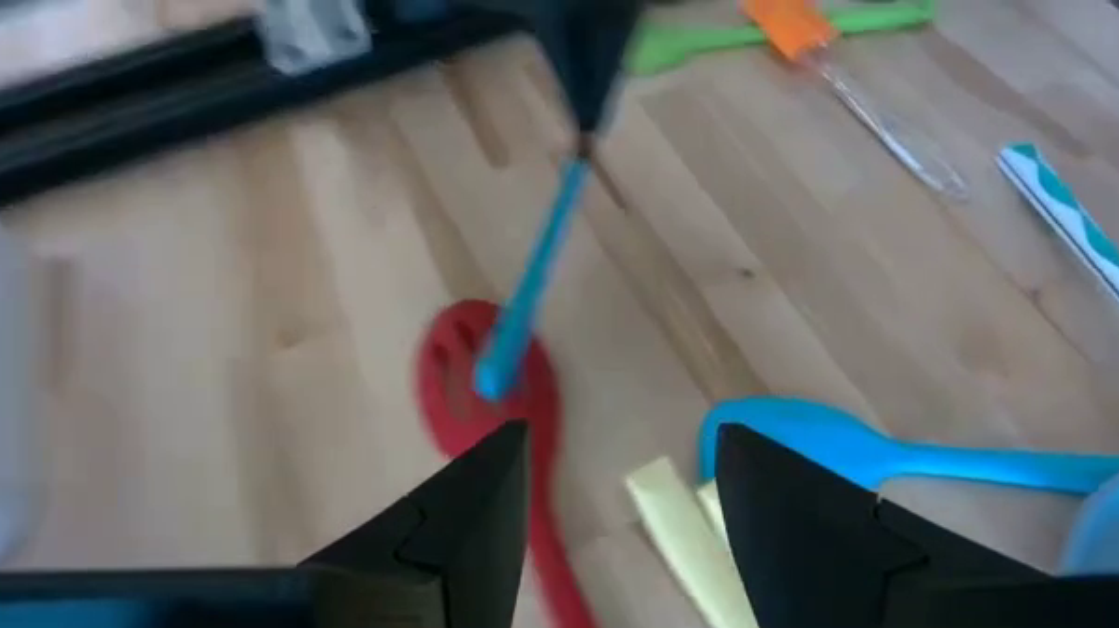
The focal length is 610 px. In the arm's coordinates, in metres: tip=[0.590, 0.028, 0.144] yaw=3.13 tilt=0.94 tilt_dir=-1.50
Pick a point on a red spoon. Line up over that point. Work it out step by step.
Red spoon: pixel (465, 381)
Where the gripper would land: (641, 585)
Error right in the picture ≈ -0.063 m
Error up in the picture ≈ 0.072 m
Picture right, in the arm's axes = (cos(yaw), sin(yaw)) = (cos(3.13), sin(3.13)) = (-1.000, 0.012)
Picture up, in the arm's axes = (-sin(yaw), cos(yaw)) = (-0.012, -1.000)
Move = error right * picture right + error up * picture up = -0.063 * (-1.000, 0.012) + 0.072 * (-0.012, -1.000) = (0.062, -0.073) m
Goal = tip + move = (0.590, 0.028) + (0.062, -0.073) = (0.652, -0.045) m
Length of the move = sqrt(0.062^2 + (-0.073)^2) = 0.096 m
Lined up before the move (within 0.02 m)? 0.096 >= 0.02, so no
